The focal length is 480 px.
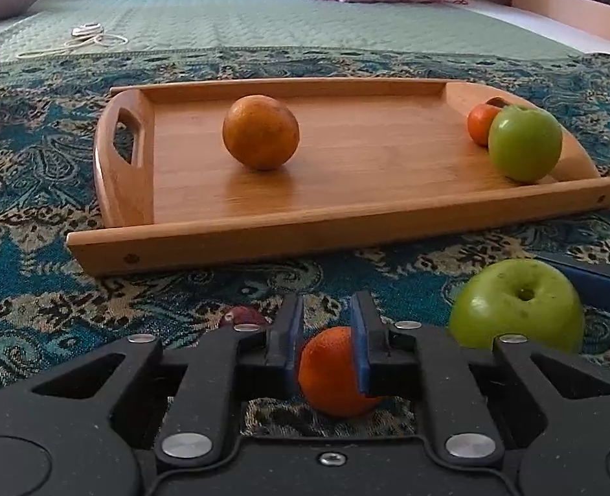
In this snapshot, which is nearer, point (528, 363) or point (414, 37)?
point (528, 363)

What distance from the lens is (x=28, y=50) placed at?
0.703 metres

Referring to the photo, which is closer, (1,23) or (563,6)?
(1,23)

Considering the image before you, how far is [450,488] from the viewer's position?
2.18 inches

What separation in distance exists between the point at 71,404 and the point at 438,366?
66 mm

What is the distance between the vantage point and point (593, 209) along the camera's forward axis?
317mm

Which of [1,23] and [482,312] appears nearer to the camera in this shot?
[482,312]

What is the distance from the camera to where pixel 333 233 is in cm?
25.6

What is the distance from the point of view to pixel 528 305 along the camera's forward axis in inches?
6.59

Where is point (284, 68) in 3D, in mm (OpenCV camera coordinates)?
(-27, -222, 573)

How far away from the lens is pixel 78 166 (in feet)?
1.073

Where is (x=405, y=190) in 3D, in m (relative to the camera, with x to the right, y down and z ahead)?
(0.067, -0.038, 0.317)

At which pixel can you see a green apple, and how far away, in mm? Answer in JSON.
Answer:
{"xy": [524, 142], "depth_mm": 311}

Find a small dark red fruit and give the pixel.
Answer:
[243, 317]

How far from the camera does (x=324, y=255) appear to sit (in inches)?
10.47

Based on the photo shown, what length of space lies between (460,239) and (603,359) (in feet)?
0.388

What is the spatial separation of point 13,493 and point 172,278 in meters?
0.195

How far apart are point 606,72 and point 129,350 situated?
3.056ft

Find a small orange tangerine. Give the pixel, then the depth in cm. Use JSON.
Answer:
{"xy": [331, 373], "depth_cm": 15.6}

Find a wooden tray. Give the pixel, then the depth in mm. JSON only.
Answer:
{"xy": [334, 227], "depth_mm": 254}

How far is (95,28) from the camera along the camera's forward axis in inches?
29.79
